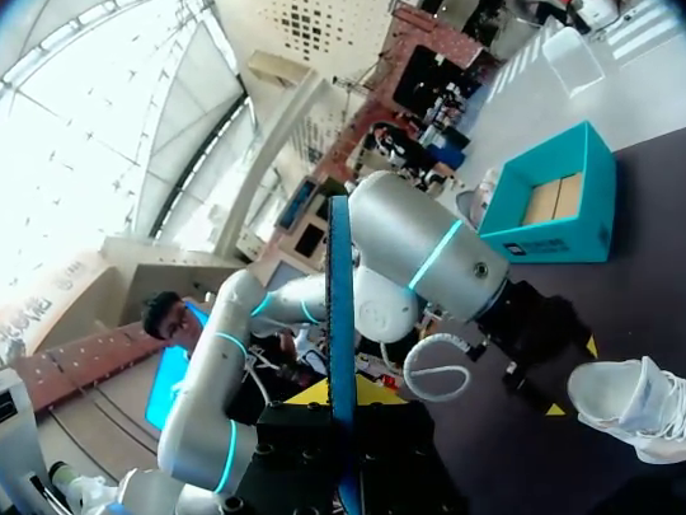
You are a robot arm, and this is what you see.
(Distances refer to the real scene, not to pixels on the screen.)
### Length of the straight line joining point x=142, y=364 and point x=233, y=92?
7.30 m

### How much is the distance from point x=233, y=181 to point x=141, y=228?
3.00 m

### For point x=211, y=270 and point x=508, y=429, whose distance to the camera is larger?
point x=211, y=270

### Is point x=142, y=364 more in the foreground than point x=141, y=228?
yes

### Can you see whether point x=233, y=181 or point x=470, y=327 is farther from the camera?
point x=233, y=181

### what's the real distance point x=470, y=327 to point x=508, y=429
0.37 m

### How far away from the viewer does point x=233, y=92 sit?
6.31 m

